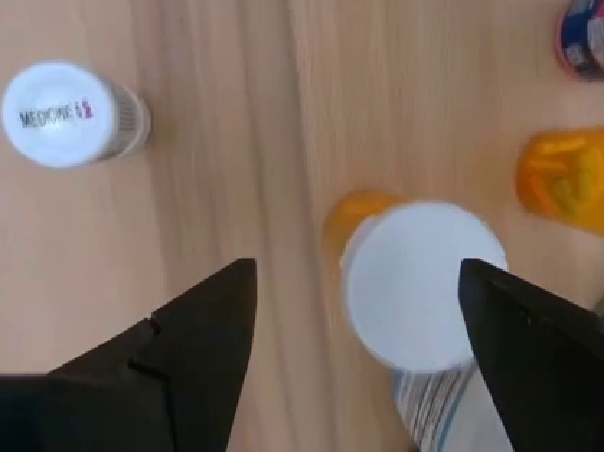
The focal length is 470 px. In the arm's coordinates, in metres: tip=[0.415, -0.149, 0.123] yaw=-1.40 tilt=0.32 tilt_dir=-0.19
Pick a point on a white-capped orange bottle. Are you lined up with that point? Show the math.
White-capped orange bottle: at (407, 287)
Going straight down, the gripper lands at: (357, 265)
Error right in the image ≈ 0.014 m
Error up in the image ≈ -0.006 m
Image right, in the arm's axes = (cos(yaw), sin(yaw)) = (cos(-1.40), sin(-1.40)) = (0.170, -0.985)
Image up, in the arm's axes = (-sin(yaw), cos(yaw)) = (0.985, 0.170)
Move = error right × image right + error up × image up = 0.014 × (0.170, -0.985) + (-0.006) × (0.985, 0.170) = (-0.004, -0.015) m
Goal = tip + move = (0.415, -0.149) + (-0.004, -0.015) = (0.411, -0.164) m
Distance to move = √((-0.004)² + (-0.015)²) = 0.016 m
Lined up (within 0.02 m)? 0.016 < 0.02, so yes
